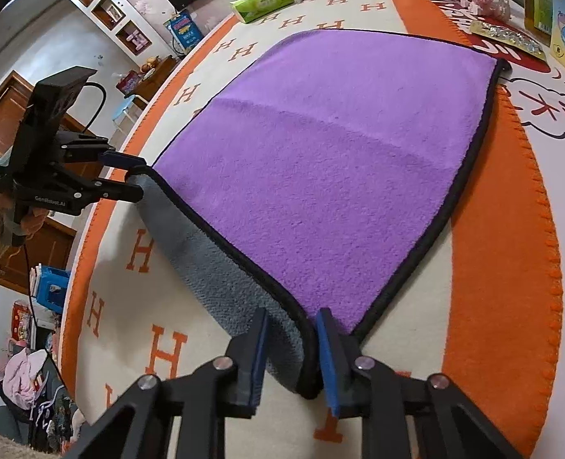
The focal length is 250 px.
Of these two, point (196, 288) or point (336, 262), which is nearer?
point (336, 262)

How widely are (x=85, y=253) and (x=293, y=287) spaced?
1.136ft

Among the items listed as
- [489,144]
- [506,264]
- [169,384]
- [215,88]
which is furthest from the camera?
[215,88]

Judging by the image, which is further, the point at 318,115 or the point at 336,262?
the point at 318,115

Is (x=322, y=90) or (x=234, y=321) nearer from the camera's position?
(x=234, y=321)

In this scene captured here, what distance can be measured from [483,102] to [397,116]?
0.08 meters

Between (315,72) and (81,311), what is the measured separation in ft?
1.34

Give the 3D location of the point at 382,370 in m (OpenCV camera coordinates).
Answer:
(0.032, 0.045, 0.067)

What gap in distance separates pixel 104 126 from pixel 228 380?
293.9 centimetres

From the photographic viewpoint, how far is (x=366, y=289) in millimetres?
122

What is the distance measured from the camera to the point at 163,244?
199 millimetres

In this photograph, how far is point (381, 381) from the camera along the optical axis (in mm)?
62

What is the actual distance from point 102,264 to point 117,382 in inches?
5.78

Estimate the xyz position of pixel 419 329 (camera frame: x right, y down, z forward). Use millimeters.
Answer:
(69, 50, 106)

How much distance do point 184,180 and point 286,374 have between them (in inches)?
7.59

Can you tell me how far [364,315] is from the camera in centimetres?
11.7

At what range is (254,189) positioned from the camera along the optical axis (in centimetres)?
18.2

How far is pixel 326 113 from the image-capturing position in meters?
0.19

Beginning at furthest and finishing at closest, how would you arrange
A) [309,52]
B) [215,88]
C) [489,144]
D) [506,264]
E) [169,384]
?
[215,88]
[309,52]
[489,144]
[506,264]
[169,384]

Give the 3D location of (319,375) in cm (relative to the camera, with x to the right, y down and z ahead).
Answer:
(1.7, 6.7, 10.1)

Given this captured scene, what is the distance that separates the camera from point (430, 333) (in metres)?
0.10

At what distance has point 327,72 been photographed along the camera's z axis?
0.696 feet

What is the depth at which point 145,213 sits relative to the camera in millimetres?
228
